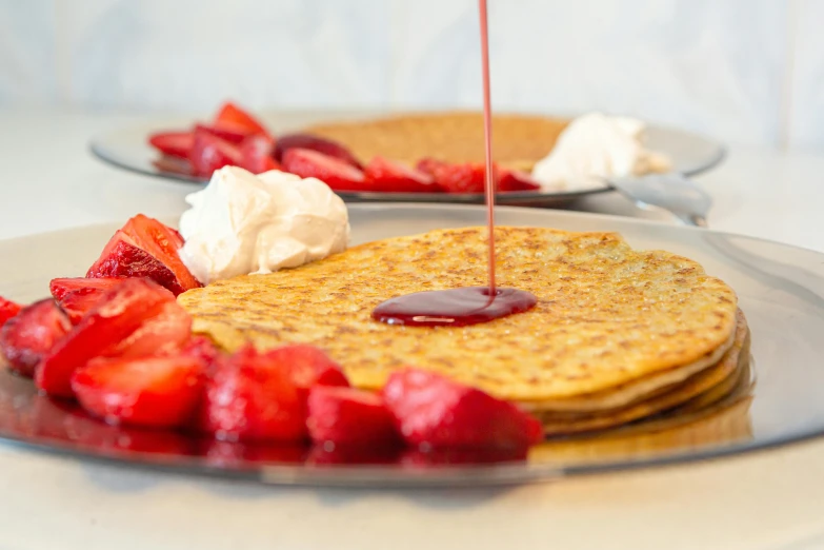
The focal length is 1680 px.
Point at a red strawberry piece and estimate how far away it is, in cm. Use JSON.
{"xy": [454, 414], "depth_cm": 35.9}
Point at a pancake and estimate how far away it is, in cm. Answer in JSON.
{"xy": [511, 354], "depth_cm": 40.3}
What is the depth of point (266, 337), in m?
0.414
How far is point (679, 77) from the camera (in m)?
0.900
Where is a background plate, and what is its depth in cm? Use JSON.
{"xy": [143, 159], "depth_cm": 69.7}
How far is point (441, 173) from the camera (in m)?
0.648
